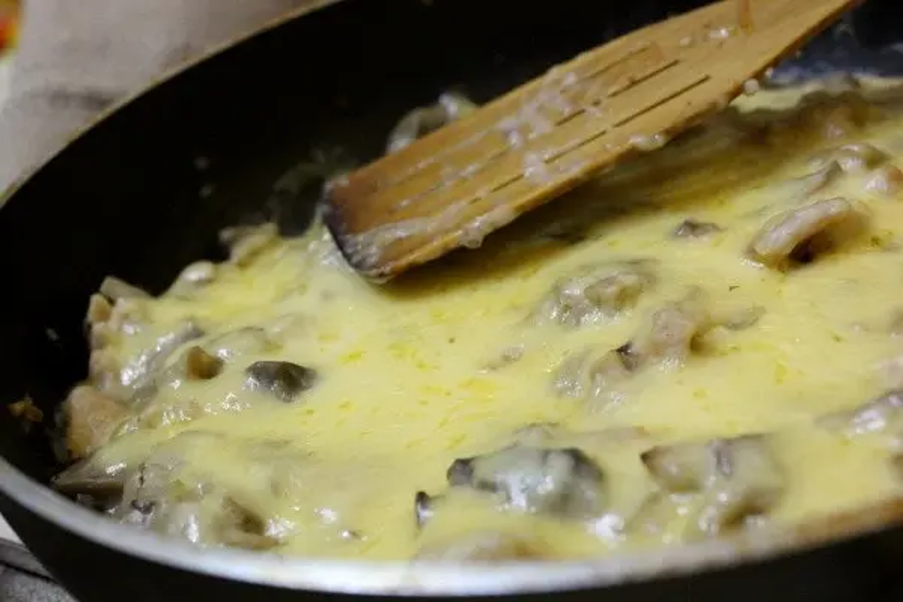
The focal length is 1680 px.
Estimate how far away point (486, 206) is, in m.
0.47
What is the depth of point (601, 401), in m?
0.39
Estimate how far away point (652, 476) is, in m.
0.35
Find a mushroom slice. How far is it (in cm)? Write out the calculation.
Position in the image: (536, 480)
Edge pixels: (449, 468), (602, 489)
Span in pixels = sqrt((602 - 449)**2 + (489 - 468)**2) = 154 px
Physical span ~ 3.3 cm
Distance from the camera = focal length * physical span / span in pixels = 1680 * 3.3 / 154 = 36.0 cm
